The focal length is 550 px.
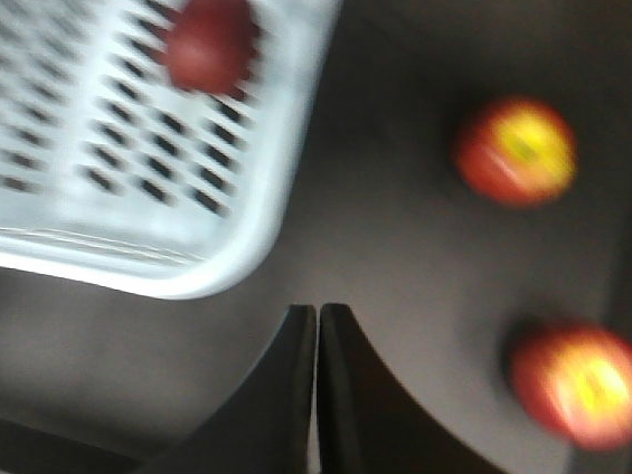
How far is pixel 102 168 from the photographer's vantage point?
41.1 centimetres

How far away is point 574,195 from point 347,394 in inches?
16.06

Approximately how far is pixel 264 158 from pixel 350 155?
0.16m

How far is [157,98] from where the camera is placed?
1.387ft

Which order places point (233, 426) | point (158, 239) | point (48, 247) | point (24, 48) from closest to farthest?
point (233, 426) < point (48, 247) < point (24, 48) < point (158, 239)

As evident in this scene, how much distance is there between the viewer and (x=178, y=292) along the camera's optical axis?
0.881 feet

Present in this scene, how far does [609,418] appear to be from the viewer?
1.127ft

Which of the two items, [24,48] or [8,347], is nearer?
[24,48]

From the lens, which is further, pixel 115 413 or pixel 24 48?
pixel 115 413

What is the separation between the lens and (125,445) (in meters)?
0.41

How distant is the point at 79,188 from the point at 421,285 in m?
0.26

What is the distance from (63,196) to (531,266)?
1.162 feet

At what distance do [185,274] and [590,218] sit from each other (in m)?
0.32

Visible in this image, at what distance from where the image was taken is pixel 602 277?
0.43 meters

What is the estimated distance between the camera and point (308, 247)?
0.43m

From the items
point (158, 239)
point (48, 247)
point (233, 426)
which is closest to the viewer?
point (233, 426)

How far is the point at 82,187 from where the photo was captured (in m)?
0.41

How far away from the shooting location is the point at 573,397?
0.34m

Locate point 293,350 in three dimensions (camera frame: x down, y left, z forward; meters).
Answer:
(0.019, 0.004, 0.095)

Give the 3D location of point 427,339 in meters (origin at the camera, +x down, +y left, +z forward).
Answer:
(0.077, -0.085, 0.423)

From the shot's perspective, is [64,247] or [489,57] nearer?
[64,247]

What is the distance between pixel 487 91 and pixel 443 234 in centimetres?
12.3

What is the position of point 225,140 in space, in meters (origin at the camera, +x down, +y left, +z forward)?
(-0.076, 0.069, 0.427)
